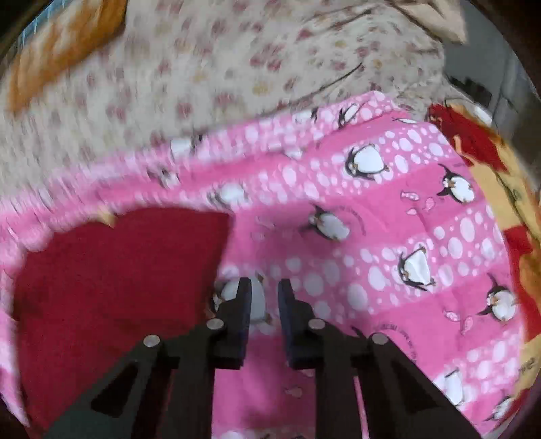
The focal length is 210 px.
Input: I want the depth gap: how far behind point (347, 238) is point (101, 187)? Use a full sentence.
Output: The camera's distance to point (101, 187) is greater than its distance to point (347, 238) by 7.6 centimeters.
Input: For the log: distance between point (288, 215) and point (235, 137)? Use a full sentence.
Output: Going straight from point (288, 215) to point (235, 137) covers 13.8 centimeters.
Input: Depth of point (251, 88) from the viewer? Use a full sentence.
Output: The depth of point (251, 88) is 25.6 centimeters.
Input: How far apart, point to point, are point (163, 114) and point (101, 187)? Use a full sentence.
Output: Point (163, 114) and point (101, 187) are 15.8 centimeters apart.
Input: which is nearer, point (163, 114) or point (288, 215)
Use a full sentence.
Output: Of point (288, 215) and point (163, 114), the one nearer the lens is point (288, 215).
